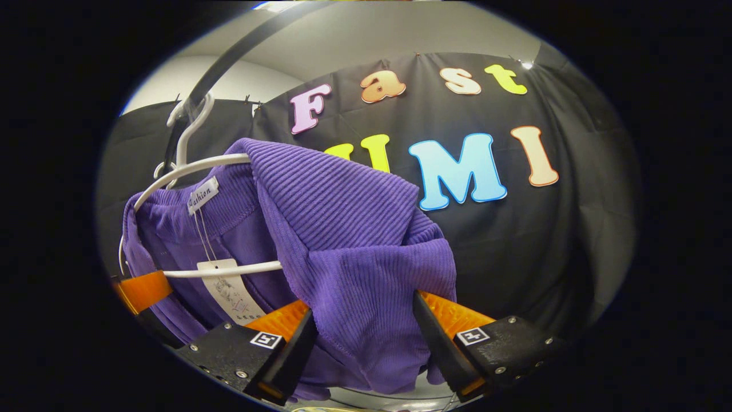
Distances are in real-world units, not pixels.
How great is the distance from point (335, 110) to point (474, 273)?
113.1 centimetres

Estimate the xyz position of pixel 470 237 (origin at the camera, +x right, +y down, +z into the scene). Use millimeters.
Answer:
(436, 130, 677)

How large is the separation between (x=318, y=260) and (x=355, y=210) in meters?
0.041

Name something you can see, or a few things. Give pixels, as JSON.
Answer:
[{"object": "rail", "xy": [229, 54]}, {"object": "paper tag", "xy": [229, 292]}, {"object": "hanger", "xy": [189, 169]}]

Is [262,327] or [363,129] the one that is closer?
[262,327]

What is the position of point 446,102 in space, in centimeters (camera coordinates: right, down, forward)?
(35.1, -54.4, 62.5)

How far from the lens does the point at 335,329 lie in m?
0.091

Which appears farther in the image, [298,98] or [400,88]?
[298,98]

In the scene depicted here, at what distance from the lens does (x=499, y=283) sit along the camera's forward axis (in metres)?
0.663

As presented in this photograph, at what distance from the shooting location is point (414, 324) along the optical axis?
12.4 cm

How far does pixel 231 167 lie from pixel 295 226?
7.1 cm

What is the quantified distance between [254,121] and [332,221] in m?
1.568

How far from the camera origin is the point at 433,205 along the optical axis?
71.0 centimetres

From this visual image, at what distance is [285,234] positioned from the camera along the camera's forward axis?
0.318 feet

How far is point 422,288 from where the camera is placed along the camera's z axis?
12.4cm

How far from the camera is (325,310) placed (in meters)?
0.094

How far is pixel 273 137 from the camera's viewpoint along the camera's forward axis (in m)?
1.025

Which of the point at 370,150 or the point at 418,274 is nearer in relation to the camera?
the point at 418,274
